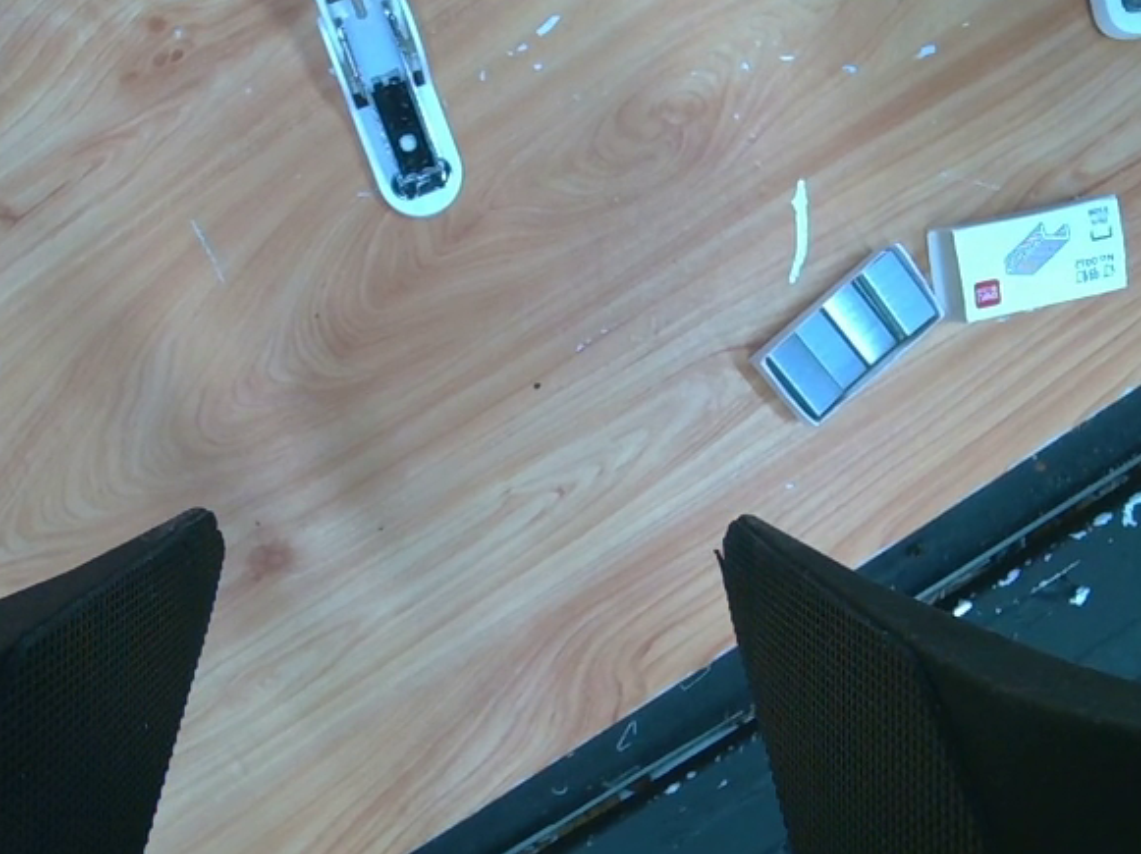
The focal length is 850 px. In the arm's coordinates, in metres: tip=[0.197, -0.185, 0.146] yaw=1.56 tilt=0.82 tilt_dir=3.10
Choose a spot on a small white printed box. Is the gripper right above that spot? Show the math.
Small white printed box: at (1030, 264)
Going straight down, the gripper lands at: (462, 452)
Error right in the picture ≈ 0.180 m
Error up in the picture ≈ 0.064 m
Picture right, in the arm's axes = (cos(yaw), sin(yaw)) = (cos(1.56), sin(1.56)) = (0.011, 1.000)
Picture up, in the arm's axes = (-sin(yaw), cos(yaw)) = (-1.000, 0.011)
Move = error right * picture right + error up * picture up = 0.180 * (0.011, 1.000) + 0.064 * (-1.000, 0.011) = (-0.062, 0.181) m
Goal = tip + move = (0.197, -0.185) + (-0.062, 0.181) = (0.135, -0.004) m
Length of the move = sqrt((-0.062)^2 + 0.181^2) = 0.191 m
Lined up (within 0.02 m)? 0.191 >= 0.02, so no
